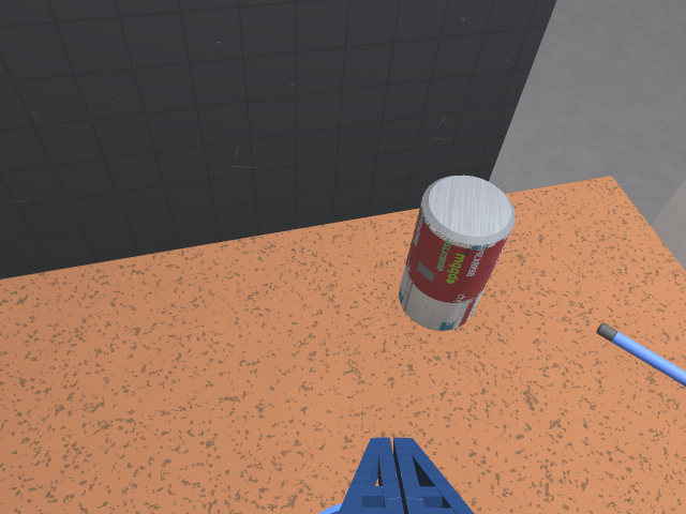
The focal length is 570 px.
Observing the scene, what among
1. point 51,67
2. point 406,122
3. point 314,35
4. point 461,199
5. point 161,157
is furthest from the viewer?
point 406,122

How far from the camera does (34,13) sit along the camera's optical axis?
1.686ft

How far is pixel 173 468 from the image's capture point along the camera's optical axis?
1.293 feet

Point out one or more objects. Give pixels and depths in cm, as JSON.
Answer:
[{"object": "can", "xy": [453, 250], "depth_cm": 38.8}, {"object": "pen", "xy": [642, 353], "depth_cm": 46.4}]

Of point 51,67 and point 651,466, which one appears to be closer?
point 651,466

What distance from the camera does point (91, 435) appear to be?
404mm

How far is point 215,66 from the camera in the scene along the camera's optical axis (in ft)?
1.987

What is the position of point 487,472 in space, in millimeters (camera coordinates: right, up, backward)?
(103, -154, -406)

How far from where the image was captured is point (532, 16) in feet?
2.186

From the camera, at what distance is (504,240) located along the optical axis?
0.391m

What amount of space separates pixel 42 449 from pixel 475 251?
330 millimetres

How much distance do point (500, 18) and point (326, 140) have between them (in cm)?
25.0

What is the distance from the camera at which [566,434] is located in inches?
16.83

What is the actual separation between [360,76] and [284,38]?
0.352ft

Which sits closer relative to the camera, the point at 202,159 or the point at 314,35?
the point at 314,35

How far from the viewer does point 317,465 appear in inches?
15.82

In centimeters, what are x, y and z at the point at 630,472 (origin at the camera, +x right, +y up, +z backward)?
(20.9, -15.7, -41.3)

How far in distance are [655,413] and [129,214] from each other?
2.052 feet
